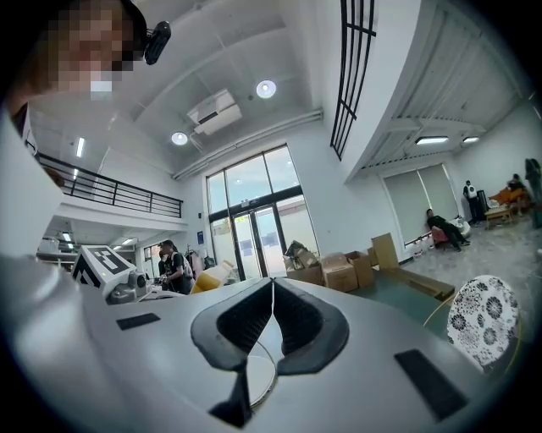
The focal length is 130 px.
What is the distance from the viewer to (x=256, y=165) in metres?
4.433

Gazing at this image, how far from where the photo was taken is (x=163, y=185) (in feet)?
13.256

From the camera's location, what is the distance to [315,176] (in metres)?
3.554

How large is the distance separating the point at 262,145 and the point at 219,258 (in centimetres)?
422.7

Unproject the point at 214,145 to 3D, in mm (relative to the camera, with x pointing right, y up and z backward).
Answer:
(-2247, 2782, -4460)

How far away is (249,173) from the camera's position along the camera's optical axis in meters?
4.456

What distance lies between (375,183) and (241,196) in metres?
4.249

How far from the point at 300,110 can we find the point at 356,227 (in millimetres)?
4293

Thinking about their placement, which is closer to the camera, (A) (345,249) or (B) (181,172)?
(A) (345,249)

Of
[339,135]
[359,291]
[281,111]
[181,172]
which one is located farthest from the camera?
[181,172]

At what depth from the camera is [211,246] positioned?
428.8 cm

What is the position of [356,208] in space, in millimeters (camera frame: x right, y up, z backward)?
(2295, 208, -3117)

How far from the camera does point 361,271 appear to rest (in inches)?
78.98

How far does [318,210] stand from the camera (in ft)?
11.197

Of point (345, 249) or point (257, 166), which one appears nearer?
point (345, 249)

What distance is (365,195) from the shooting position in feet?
10.112

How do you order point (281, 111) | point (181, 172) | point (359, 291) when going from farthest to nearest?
point (181, 172) > point (281, 111) > point (359, 291)

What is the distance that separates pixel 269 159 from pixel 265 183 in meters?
0.918

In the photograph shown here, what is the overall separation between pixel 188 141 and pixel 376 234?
7292mm

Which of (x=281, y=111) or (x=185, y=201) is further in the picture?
(x=185, y=201)

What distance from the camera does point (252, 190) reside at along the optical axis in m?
4.309

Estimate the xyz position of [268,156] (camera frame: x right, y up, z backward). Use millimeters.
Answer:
(-97, 2125, -4347)

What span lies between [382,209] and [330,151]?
2.265 metres
